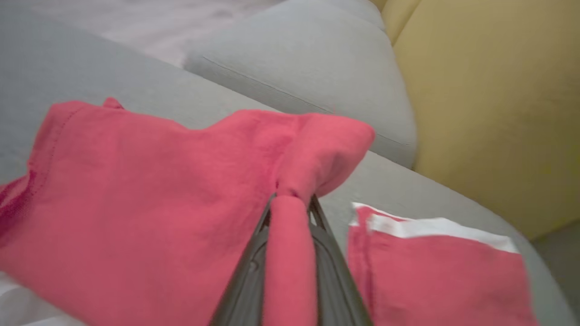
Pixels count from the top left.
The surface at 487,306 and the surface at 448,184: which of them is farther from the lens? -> When the surface at 487,306 and the surface at 448,184 are compared by camera distance, the farther is the surface at 448,184.
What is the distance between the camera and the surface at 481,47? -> The surface at 481,47 is at a depth of 45.7 centimetres.
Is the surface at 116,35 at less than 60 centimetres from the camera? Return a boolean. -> false
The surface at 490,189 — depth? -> In this image, the depth of the surface at 490,189 is roughly 40.7 centimetres.
